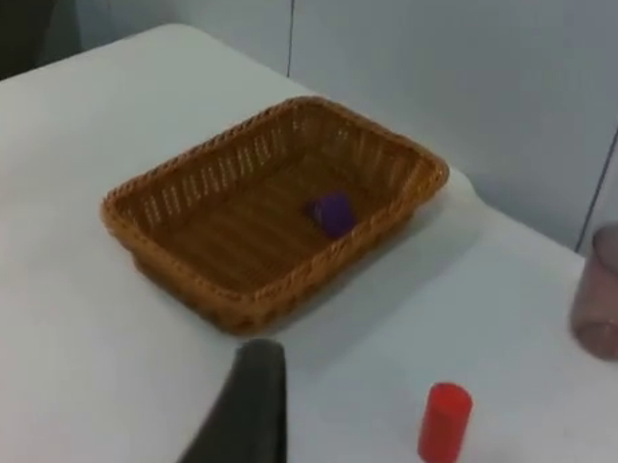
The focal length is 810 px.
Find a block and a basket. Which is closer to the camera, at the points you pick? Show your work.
Block: pixel (331, 213), depth ≈ 76.5 cm
Basket: pixel (185, 283), depth ≈ 62.9 cm
Comparison: 62.9 < 76.5
Closer: basket
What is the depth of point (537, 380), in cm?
64.9
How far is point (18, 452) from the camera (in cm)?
57.5
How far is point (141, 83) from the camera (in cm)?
101.1
